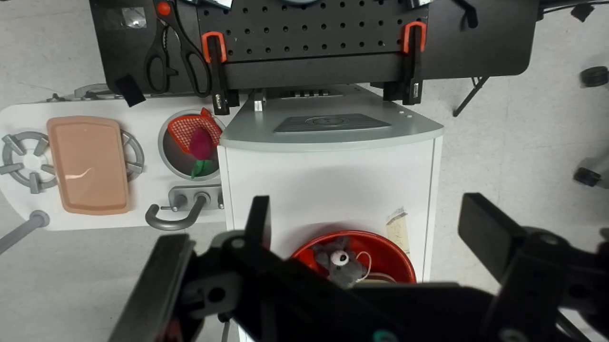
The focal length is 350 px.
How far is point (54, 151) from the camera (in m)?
0.743
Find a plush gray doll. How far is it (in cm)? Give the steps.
Position in the image: (335, 257)
Opposite edges: (327, 269), (354, 253)
Size in the image = √((354 − 327)² + (269 − 253)²) = 31 px
True size ≈ 3.7 cm
Depth = focal length × true size / size in the image = 350 × 3.7 / 31 = 41.8 cm
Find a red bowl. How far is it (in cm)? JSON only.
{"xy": [392, 264], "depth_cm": 41.2}
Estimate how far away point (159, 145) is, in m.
0.777
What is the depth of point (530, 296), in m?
0.084
